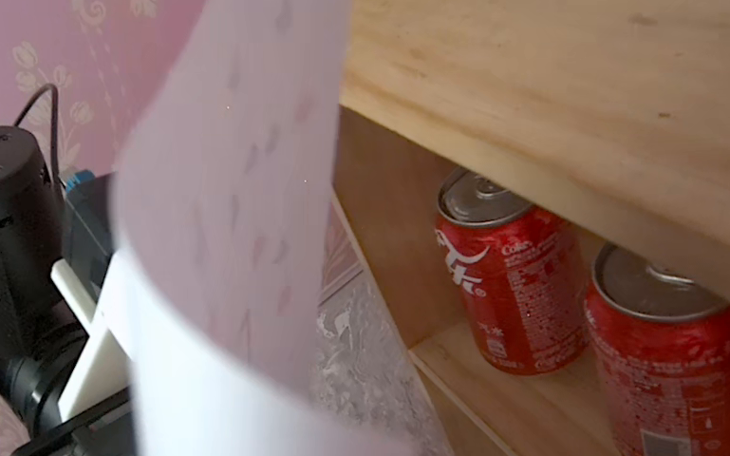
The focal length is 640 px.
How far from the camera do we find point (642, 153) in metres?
0.17

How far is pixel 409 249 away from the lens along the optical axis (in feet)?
1.35

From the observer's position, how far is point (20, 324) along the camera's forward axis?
0.787ft

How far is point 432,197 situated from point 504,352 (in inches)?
3.74

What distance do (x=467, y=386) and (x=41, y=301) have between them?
26.4cm

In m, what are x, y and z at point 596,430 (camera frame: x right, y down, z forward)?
(0.118, 0.103, 0.361)

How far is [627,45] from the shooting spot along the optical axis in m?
0.21

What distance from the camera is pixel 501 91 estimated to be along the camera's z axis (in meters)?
0.21

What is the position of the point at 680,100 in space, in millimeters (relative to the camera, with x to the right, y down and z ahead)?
(74, -27, 182)

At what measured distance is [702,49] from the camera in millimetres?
194

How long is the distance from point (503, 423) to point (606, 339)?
0.12 m

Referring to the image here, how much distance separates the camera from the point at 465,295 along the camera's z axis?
0.37 m

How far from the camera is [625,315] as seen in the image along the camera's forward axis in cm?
26.9

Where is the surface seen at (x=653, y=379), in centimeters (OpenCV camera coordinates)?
(10.9, 5.8, 27.4)

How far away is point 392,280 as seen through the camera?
41.5 centimetres
